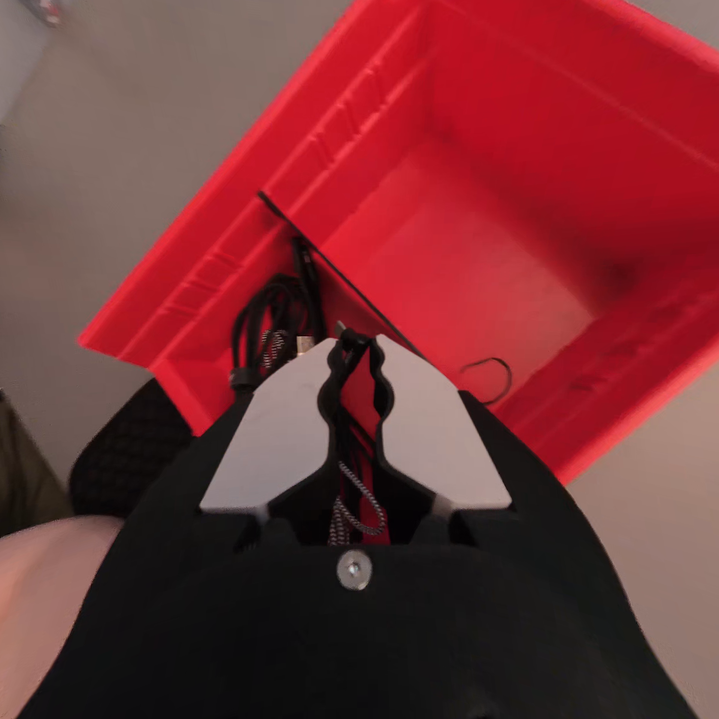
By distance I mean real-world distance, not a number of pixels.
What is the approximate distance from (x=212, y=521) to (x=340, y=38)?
21.2cm

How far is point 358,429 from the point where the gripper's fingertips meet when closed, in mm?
102

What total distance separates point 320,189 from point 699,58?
0.176 metres

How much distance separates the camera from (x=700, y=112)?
0.116m

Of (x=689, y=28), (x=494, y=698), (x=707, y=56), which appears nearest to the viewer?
(x=494, y=698)

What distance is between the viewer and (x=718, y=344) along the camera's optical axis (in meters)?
0.100

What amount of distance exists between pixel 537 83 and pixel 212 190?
176 mm

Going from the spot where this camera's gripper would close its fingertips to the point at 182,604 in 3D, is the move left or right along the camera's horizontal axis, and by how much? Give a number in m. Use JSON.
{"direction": "left", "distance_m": 0.026}

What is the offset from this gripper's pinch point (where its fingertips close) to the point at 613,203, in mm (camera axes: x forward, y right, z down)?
(25, 145, -81)

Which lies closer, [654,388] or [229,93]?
[654,388]

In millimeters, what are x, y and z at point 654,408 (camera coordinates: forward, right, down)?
(104, 102, 17)

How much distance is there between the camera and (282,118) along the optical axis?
15.8 cm

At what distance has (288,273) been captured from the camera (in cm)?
24.7

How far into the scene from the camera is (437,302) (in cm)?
22.4

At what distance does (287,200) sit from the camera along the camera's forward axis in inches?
7.71

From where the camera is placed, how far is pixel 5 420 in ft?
1.180

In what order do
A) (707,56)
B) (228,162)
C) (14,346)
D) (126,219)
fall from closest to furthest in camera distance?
(707,56) < (228,162) < (126,219) < (14,346)

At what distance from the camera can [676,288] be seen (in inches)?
5.59

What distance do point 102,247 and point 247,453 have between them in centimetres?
37.2

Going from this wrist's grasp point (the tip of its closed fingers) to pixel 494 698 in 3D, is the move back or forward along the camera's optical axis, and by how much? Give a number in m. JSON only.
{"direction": "back", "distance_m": 0.107}

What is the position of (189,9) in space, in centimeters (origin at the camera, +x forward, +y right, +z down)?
(31.0, -17.4, -35.9)

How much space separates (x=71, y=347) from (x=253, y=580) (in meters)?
0.397

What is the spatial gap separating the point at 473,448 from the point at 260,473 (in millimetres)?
53

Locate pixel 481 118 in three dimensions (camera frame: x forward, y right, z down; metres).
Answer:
(0.193, 0.078, -0.155)

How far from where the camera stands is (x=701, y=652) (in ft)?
0.578

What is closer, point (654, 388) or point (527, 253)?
point (654, 388)

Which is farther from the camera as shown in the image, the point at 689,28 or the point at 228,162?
the point at 689,28
